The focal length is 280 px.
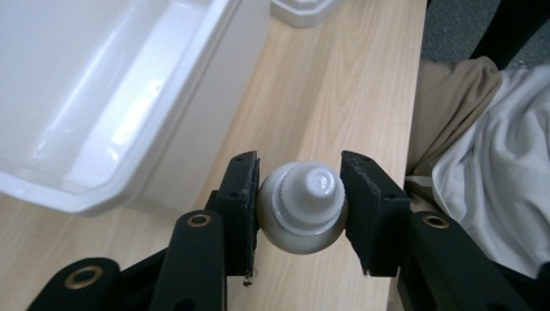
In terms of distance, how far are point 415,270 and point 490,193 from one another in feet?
0.988

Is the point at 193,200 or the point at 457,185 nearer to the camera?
the point at 193,200

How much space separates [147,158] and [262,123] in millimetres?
153

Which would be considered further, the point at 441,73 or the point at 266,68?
the point at 441,73

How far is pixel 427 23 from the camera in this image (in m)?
1.114

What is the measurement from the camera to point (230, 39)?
0.638 feet

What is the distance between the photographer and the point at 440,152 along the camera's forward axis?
35.5cm

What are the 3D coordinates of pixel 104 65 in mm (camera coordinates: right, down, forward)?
(-172, -91, 281)

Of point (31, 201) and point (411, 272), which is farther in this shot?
point (31, 201)

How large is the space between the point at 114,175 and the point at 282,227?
0.073m

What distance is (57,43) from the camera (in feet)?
0.825

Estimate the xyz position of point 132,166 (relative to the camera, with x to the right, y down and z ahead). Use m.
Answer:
(-0.058, 0.004, 0.115)

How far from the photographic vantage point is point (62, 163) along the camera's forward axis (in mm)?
249

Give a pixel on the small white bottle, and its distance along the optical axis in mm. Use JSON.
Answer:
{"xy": [301, 206], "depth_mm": 80}

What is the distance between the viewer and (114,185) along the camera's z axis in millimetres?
112

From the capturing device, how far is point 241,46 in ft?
0.735

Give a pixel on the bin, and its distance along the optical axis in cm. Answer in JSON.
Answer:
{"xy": [97, 123], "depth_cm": 26.2}

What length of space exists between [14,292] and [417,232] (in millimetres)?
292

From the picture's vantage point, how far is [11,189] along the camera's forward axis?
0.377ft
